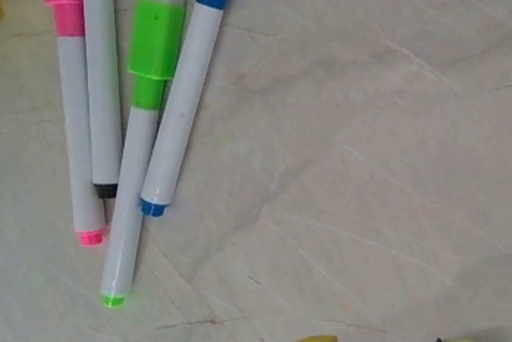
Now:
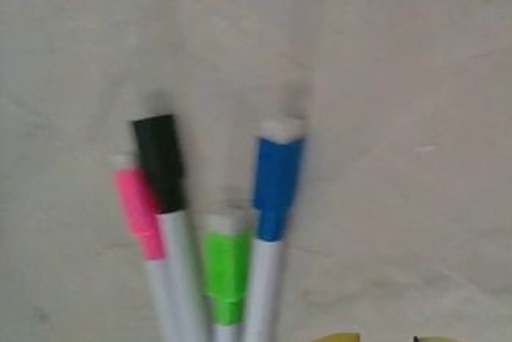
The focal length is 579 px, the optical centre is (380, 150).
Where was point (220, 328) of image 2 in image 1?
[138, 112]
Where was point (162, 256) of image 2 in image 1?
[80, 31]
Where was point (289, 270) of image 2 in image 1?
[225, 52]
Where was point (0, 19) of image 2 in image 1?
out of view
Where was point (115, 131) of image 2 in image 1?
out of view
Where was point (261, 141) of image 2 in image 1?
out of view
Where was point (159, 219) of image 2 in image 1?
out of view
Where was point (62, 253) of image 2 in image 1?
out of view
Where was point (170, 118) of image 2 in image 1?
out of view
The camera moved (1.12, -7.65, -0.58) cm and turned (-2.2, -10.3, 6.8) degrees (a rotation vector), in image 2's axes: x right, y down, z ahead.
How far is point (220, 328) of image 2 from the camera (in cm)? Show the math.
Same point in image 1: (138, 112)
Lens distortion: small
Corrected for the turn = (138, 112) rotated by (2.2, 10.3, -6.8) degrees = (248, 114)
Parallax in y = 114 - 328 = -214 px
Pixels from centre = 114 - 150 = -36 px
Depth = (focal length * move down - pixels from centre * move ahead) / parallax = (579 * (-7.65) - (-36) * (-0.58)) / (-214) = (-4429.35 - 20.88) / (-214) = -4450.23 / (-214) = 20.8 cm
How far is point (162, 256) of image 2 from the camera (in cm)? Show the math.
Same point in image 1: (80, 31)
Lens distortion: small
Corrected for the turn = (80, 31) rotated by (2.2, 10.3, -6.8) degrees = (188, 45)
Parallax in y = 45 - 256 = -211 px
Pixels from centre = 45 - 150 = -105 px
Depth = (focal length * move down - pixels from centre * move ahead) / parallax = (579 * (-7.65) - (-105) * (-0.58)) / (-211) = (-4429.35 - 60.9) / (-211) = -4490.25 / (-211) = 21.3 cm
